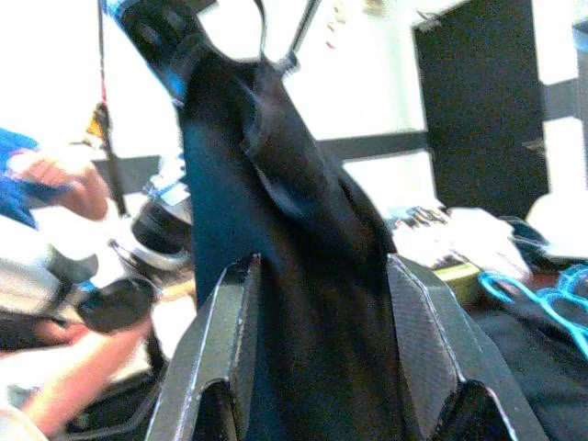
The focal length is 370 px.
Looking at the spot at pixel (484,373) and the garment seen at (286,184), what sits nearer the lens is the spot at pixel (484,373).
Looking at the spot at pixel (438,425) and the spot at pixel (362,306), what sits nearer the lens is the spot at pixel (438,425).
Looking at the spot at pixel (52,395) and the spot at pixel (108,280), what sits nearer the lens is the spot at pixel (108,280).
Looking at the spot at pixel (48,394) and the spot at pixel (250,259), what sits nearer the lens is the spot at pixel (250,259).
